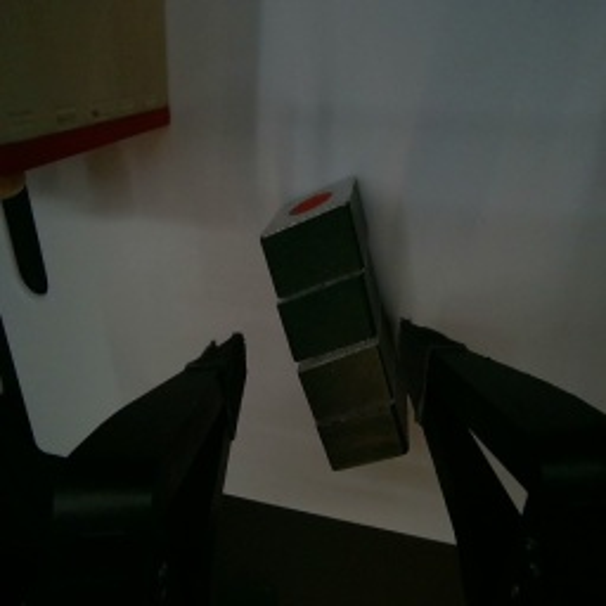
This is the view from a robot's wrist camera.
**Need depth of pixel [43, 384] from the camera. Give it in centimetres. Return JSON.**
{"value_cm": 23.7}

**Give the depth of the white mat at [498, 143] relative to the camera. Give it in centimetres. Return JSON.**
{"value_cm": 13.4}

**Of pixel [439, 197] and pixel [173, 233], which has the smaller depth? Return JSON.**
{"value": "pixel [439, 197]"}

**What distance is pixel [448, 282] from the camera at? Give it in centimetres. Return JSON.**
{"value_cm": 15.4}

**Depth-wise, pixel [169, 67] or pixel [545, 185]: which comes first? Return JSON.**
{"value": "pixel [545, 185]"}

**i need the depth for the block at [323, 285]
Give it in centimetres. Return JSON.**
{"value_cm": 13.7}

